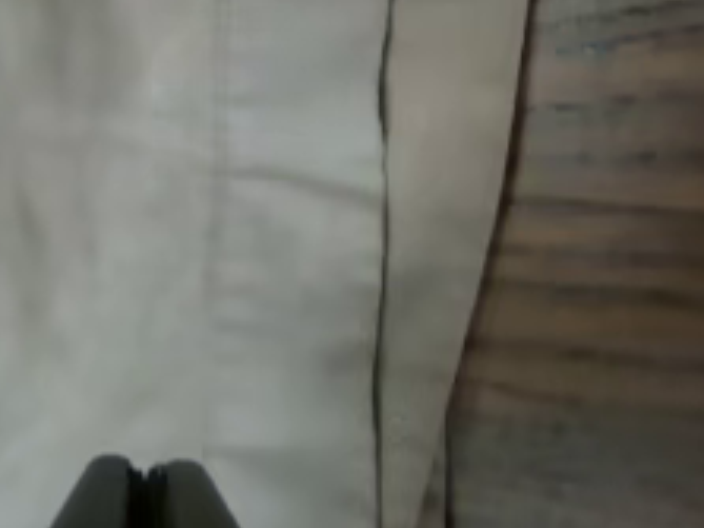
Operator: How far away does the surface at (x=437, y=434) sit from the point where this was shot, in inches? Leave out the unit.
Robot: 7.1
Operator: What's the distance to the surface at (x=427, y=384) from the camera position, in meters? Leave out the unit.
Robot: 0.179
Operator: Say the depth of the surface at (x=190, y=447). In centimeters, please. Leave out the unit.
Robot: 19.3
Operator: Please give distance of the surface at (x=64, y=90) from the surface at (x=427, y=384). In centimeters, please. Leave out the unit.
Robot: 8.4
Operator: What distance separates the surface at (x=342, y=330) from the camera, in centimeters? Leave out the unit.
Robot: 18.0
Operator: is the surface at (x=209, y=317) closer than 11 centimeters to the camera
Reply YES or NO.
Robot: NO.
